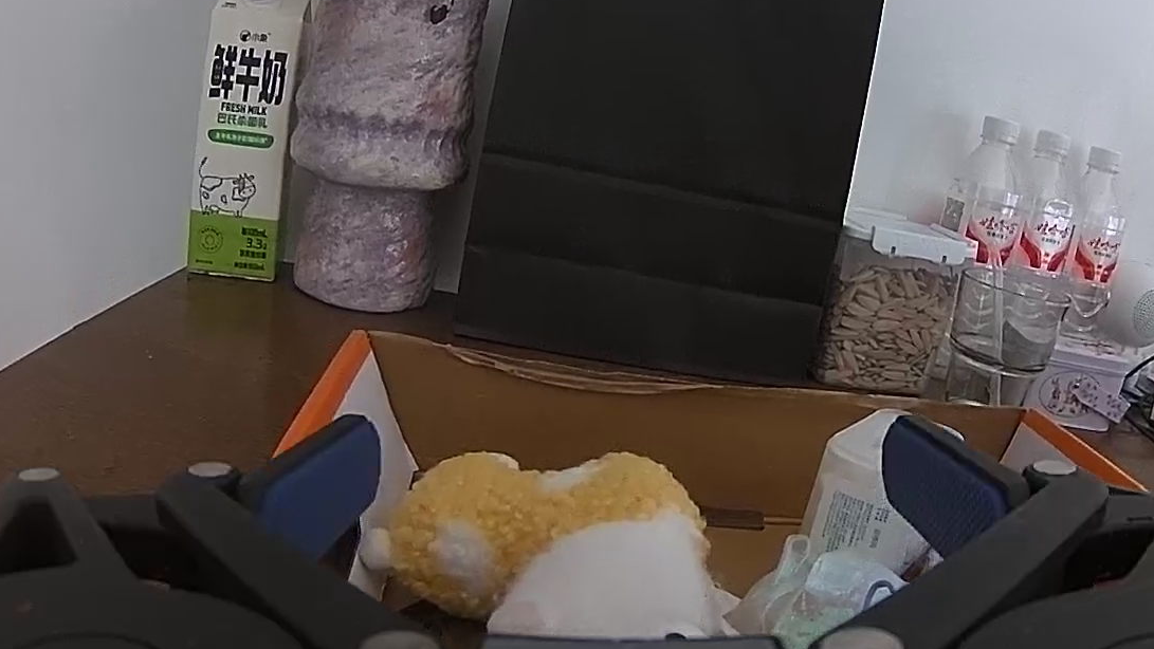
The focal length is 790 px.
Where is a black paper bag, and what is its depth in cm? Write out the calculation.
Location: (689, 55)
Edge pixels: (495, 89), (853, 159)
Span in the image = √((853 − 495)² + (159 − 89)²) = 365 px
True span ≈ 24.7 cm
Distance = focal length × true span / span in the image = 790 × 24.7 / 365 = 53.5 cm
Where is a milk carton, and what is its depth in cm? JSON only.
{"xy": [259, 13], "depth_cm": 51.2}
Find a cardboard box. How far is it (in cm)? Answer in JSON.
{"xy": [742, 446], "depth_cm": 34.3}
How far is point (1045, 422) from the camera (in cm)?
34.4
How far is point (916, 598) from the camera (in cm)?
6.7
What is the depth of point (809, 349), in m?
0.550
